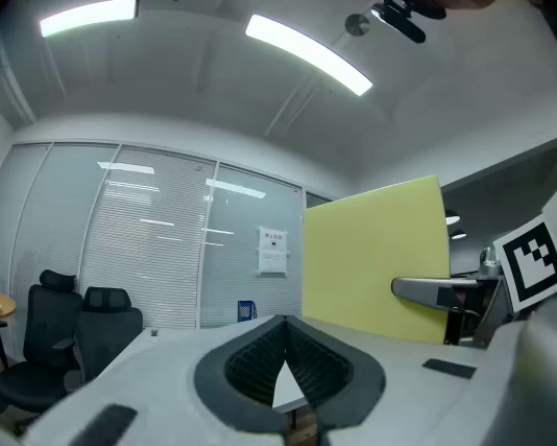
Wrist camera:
distance camera the surface at x=175, y=291
Answer: 4 feet
I'd like to know which is nearer the camera: the surface at x=415, y=289 or the surface at x=288, y=266.
Answer: the surface at x=415, y=289
what's the real distance the surface at x=344, y=168 to the surface at x=258, y=98
Answer: 6 feet
distance from camera to the surface at x=280, y=168?
Answer: 7 feet
If I'm looking through this camera, how far away is the surface at x=297, y=238?
Answer: 6 feet
